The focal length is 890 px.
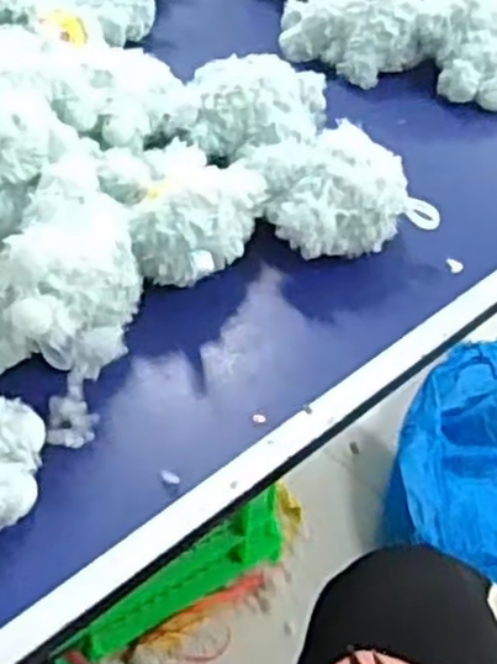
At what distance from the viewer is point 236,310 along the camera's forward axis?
2.005 feet

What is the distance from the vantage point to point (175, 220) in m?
0.57

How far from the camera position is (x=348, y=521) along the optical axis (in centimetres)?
110.9

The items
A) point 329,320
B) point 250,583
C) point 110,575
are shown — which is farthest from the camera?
point 250,583

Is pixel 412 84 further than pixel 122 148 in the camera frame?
Yes

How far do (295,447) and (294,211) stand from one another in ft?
0.55

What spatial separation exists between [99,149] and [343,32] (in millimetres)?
297

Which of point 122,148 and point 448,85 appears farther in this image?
point 448,85

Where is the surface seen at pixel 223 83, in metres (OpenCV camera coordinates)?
(-0.019, -0.193, 0.678)

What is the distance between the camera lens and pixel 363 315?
60.7 cm

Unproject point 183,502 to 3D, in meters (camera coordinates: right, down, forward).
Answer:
(-0.036, 0.093, 0.512)

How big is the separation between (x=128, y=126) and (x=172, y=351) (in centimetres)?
16.7

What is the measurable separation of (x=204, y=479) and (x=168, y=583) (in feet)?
1.69

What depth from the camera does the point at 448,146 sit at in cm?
75.5

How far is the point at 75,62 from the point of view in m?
0.63

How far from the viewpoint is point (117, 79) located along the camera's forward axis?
637 millimetres

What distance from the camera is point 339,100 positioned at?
2.571ft

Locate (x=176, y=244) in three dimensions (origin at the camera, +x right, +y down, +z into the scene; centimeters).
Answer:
(-4.6, -5.7, 57.3)

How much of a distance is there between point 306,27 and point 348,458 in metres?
0.57

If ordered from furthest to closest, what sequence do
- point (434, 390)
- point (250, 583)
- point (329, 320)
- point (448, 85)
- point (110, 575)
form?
1. point (434, 390)
2. point (250, 583)
3. point (448, 85)
4. point (329, 320)
5. point (110, 575)

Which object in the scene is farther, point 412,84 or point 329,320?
point 412,84

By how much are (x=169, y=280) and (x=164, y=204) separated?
0.173ft

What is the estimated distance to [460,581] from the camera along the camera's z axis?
584 millimetres
